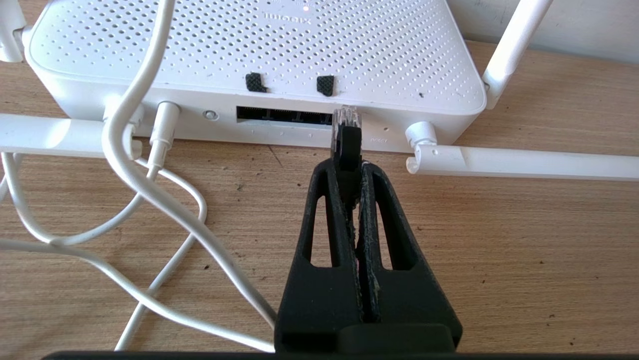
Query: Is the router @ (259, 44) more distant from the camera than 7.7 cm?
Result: yes
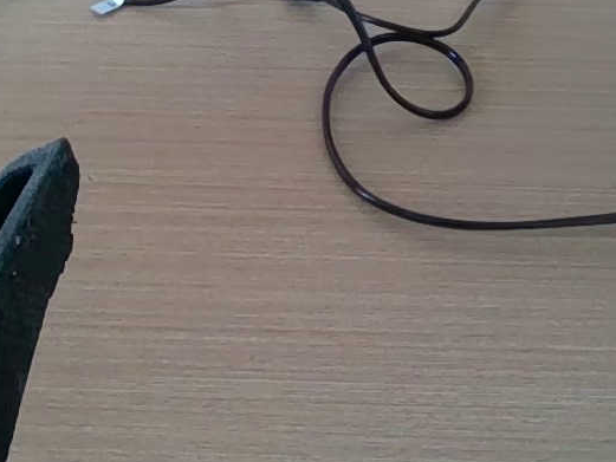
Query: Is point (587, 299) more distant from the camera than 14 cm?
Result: yes
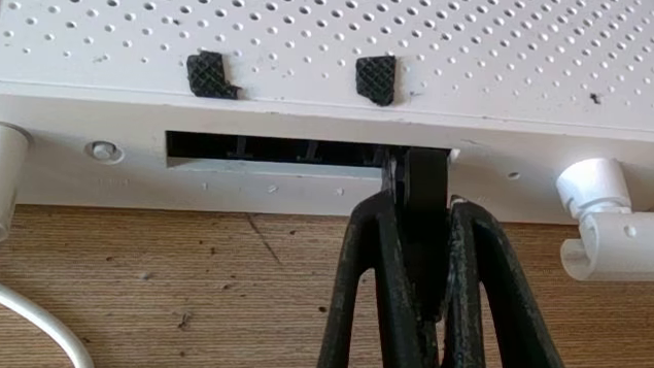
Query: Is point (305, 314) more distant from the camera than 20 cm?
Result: no
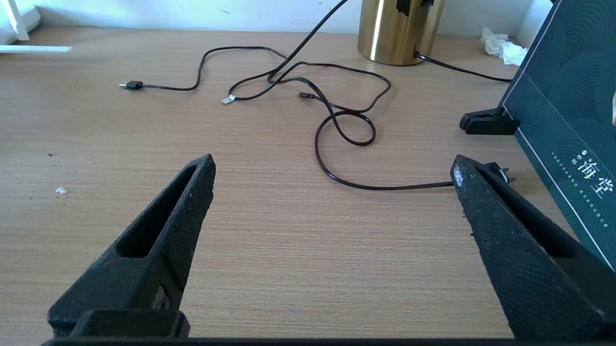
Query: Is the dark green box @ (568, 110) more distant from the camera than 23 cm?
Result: yes
